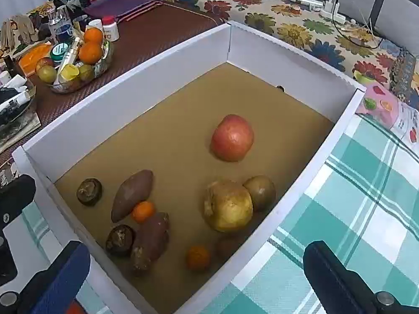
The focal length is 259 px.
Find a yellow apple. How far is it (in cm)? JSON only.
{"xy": [227, 206], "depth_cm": 30.3}
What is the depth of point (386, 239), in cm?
32.4
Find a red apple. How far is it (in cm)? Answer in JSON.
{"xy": [232, 137], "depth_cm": 36.6}
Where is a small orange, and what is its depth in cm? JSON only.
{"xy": [144, 211], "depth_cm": 33.5}
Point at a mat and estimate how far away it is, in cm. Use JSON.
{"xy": [166, 31], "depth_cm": 82.0}
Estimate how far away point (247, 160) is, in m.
0.410
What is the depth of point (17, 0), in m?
1.691
